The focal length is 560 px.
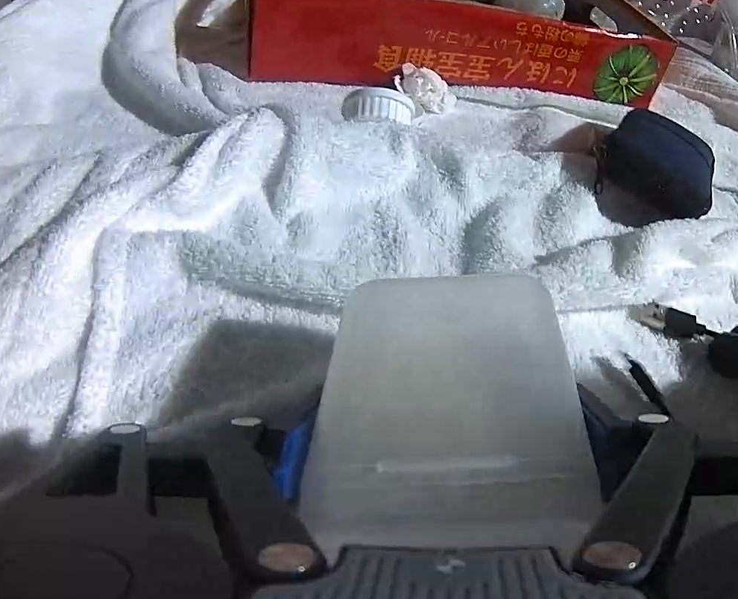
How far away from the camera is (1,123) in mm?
265

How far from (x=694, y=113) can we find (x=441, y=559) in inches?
18.59

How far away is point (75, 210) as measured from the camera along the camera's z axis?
19.0 centimetres

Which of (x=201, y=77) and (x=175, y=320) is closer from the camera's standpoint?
(x=175, y=320)

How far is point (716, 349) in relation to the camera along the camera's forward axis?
7.68 inches

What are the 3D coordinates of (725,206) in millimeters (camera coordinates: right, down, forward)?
(220, -56, 292)

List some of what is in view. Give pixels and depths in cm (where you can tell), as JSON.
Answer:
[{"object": "red cardboard box", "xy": [458, 51], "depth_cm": 34.5}, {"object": "white towel", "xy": [86, 207], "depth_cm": 19.2}, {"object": "translucent plastic box", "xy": [451, 393]}, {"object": "white cap", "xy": [376, 106]}]

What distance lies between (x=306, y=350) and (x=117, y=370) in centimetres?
6.6

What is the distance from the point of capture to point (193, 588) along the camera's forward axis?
5.8 centimetres

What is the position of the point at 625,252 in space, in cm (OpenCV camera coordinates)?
(11.0, -2.0, 22.1)

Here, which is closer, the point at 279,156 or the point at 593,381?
the point at 593,381

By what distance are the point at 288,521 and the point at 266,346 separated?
4.87 inches

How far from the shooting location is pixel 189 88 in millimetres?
305

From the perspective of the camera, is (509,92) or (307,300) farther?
(509,92)

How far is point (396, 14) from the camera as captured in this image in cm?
31.9

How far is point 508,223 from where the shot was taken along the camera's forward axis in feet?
0.825

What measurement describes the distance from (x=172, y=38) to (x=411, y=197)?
21.7cm

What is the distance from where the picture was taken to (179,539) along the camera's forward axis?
0.065 m
